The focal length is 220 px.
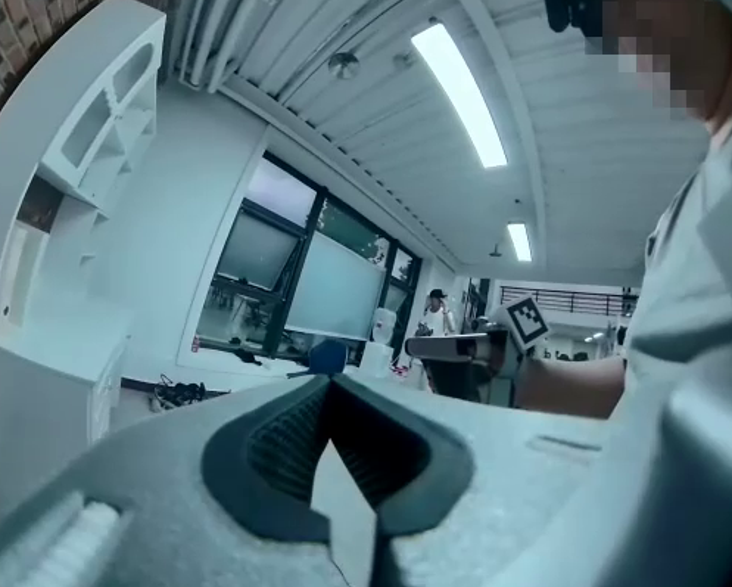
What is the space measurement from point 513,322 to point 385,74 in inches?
75.56

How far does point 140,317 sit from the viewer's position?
1.159 m

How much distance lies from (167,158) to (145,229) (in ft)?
1.911

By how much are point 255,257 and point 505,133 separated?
8.794 feet

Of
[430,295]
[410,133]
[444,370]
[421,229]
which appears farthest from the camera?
[421,229]

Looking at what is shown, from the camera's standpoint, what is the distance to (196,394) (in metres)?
1.369

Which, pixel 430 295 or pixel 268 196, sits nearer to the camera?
pixel 268 196

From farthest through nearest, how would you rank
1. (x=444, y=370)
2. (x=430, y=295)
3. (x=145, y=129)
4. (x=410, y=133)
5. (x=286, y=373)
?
(x=430, y=295) > (x=286, y=373) > (x=410, y=133) > (x=145, y=129) > (x=444, y=370)

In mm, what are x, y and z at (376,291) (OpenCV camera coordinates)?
(166, -34, 3559)

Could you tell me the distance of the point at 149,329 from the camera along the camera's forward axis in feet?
4.009

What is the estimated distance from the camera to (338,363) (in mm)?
2190

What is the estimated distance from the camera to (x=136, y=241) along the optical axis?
1054 millimetres

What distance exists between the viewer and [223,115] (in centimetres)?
132.4

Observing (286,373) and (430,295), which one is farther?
(430,295)

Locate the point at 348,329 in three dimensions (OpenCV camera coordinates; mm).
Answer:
(-250, 527, 3224)

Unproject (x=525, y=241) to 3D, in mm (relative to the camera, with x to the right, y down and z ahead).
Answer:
(1987, -594, 2481)

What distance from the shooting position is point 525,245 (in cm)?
259.2

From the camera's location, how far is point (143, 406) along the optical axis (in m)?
1.075

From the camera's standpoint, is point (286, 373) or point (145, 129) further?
point (286, 373)

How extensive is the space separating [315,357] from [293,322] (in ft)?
1.764

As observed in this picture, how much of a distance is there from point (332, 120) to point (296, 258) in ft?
5.051

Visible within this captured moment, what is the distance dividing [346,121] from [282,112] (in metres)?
0.649

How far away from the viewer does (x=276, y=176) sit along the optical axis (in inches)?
84.24
